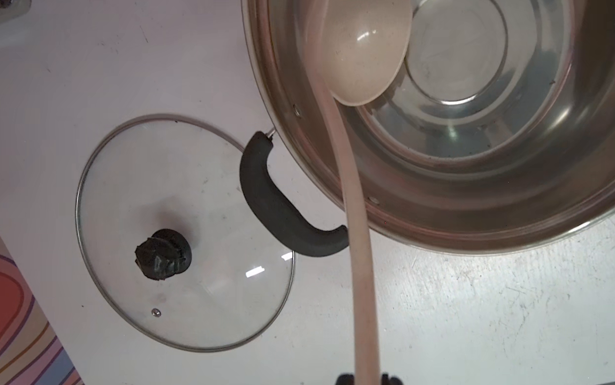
- How far apart, point to point, are the surface at x=69, y=305 and the surface at x=597, y=284?
- 59.3 cm
- what's the real distance the spoon at x=366, y=26 to the black knob at x=163, y=255
- 26.2 cm
- What is the distance between the camera and the surface at x=100, y=50?
- 37.2 cm
- What's the camera depth reading for the surface at x=69, y=305?
- 45.6 cm
